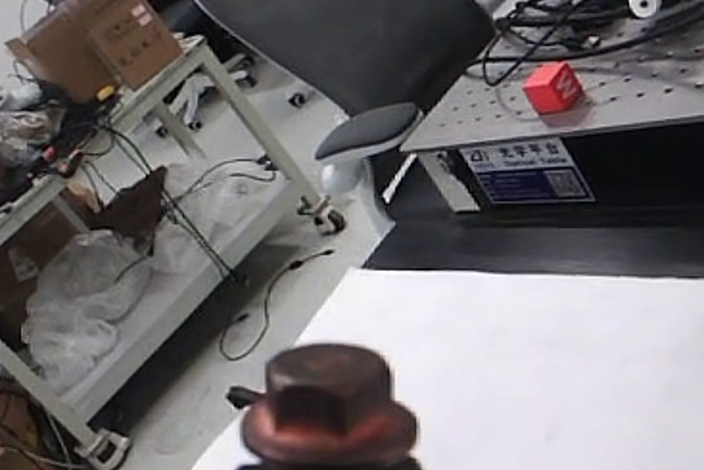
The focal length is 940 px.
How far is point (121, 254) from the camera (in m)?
2.32
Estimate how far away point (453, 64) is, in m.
1.59
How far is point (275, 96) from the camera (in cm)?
346.8
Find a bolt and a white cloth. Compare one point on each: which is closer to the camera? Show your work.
Bolt: at (327, 409), depth ≈ 9.6 cm
White cloth: at (660, 453), depth ≈ 51.3 cm
Comparison: 9.6 < 51.3
Closer: bolt
